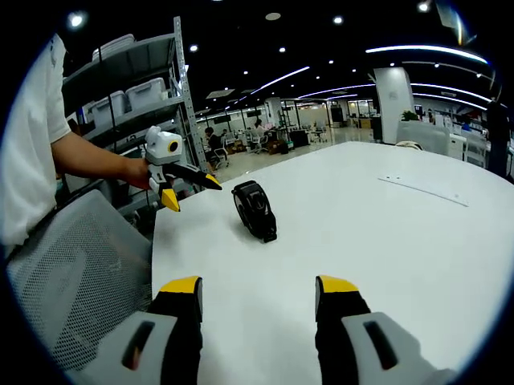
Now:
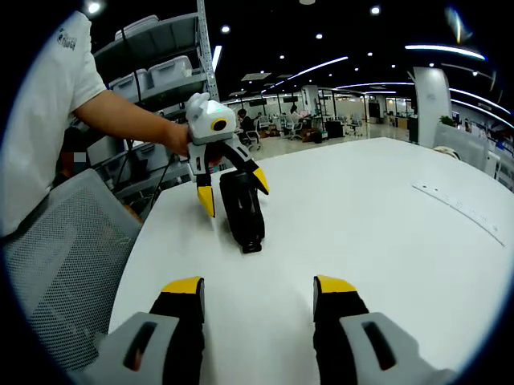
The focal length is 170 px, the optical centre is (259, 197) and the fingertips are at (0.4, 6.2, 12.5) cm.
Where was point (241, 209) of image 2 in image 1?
[259, 210]
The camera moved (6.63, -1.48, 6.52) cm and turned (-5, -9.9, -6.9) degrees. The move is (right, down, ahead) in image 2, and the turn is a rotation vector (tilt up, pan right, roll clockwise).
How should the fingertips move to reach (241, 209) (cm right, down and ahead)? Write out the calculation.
Same point in image 1: (259, 210)
Lens distortion: small
With the camera's turn undone = (259, 210) rotated by (5, 9.9, 6.9) degrees = (288, 197)
Parallax in x = 288 - 241 = 47 px
Pixels from centre = 288 - 259 = 29 px
Depth = (focal length * move right - pixels from centre * move ahead) / parallax = (170 * 6.63 - 29 * 6.52) / 47 = (1127.1 - 189.08) / 47 = 938.02 / 47 = 20.0 cm
Right of the camera = (x - centre x) * depth / focal length = (241 - 259) * 20.0 / 170 = -2.1 cm
Down from the camera = (y - centre y) * depth / focal length = (209 - 197) * 20.0 / 170 = 1.4 cm
Offset = (right, down, depth) - fingertips = (-2.1, 1.4, 20.0) - (0.4, 6.2, 12.5) = (-2.5, -4.8, 7.5) cm
Would closing now pinch that exact spot? no
